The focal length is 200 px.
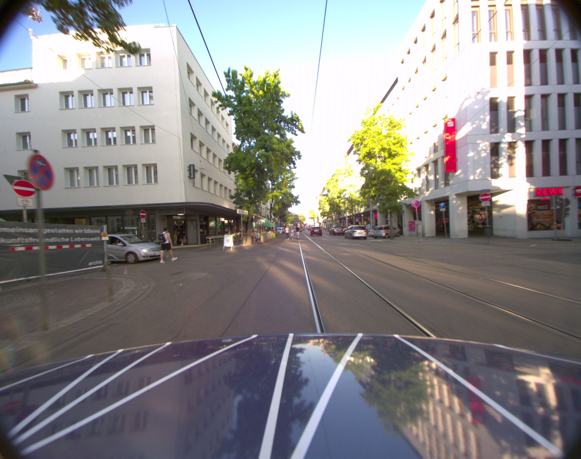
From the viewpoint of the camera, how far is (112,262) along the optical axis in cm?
1061

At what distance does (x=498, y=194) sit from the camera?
17.1m

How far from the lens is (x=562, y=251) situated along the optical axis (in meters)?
9.89

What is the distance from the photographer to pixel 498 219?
17127mm

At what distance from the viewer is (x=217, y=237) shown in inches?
926

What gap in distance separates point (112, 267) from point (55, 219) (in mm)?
12814

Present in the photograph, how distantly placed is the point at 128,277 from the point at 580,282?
46.3 feet

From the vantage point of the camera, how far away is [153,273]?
28.6 ft

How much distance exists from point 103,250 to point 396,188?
22.5m

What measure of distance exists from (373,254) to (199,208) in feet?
45.1

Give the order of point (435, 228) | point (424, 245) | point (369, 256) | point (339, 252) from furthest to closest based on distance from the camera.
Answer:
point (435, 228), point (424, 245), point (339, 252), point (369, 256)

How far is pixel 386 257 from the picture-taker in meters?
10.1

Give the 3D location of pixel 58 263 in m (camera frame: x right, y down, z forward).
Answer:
(-8.27, 1.11, 7.23)

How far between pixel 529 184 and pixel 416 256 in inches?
557

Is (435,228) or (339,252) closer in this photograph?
(339,252)

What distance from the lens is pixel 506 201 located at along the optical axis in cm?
1643

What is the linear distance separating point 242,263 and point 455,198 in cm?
1834

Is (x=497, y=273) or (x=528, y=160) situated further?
(x=528, y=160)

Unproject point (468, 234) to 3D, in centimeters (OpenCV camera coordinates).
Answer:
(1507, 26, 1737)

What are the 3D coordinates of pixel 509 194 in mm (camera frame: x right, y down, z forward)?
(17255, -2914, 16155)

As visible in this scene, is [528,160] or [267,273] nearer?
[267,273]

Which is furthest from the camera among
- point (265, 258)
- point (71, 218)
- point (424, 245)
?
point (71, 218)

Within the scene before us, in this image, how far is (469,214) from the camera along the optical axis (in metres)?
20.2
